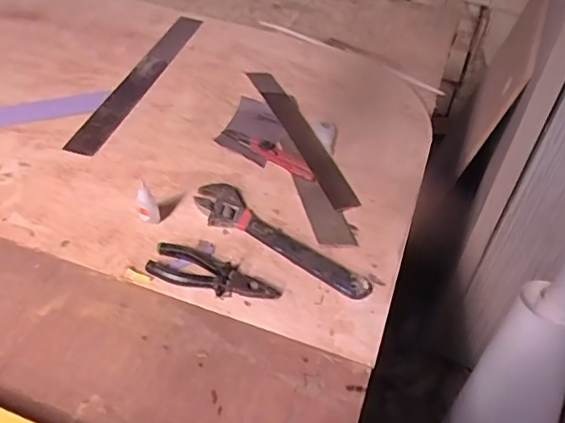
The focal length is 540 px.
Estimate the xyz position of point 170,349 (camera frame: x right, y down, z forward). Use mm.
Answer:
(-137, 169, 663)

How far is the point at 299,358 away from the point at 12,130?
0.612 metres

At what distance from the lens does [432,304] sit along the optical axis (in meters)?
1.655

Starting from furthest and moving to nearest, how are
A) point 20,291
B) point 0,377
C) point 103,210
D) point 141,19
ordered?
point 141,19 > point 103,210 > point 20,291 > point 0,377

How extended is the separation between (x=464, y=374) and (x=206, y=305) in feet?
3.529

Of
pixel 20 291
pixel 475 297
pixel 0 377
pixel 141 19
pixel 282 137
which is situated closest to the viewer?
pixel 0 377

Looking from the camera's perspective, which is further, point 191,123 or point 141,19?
point 141,19

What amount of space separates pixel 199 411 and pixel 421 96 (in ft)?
2.456

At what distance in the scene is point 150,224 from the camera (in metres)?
0.790

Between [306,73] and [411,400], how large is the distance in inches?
38.28

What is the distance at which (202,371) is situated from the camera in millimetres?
648

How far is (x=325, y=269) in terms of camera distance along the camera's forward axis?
2.482ft

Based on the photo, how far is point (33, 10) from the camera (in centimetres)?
108.5

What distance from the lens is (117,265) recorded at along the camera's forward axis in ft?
2.426

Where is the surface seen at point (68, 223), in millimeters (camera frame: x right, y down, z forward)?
(-308, 17, 779)

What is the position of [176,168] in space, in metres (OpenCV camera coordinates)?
(-0.170, -0.068, 0.869)

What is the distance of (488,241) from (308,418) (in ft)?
2.556

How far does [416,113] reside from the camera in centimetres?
101.9

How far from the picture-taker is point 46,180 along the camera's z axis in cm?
82.9

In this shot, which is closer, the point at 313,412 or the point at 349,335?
the point at 313,412

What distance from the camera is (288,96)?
3.368 ft

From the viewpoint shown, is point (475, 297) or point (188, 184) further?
point (475, 297)

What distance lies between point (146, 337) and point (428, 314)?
117.8 centimetres
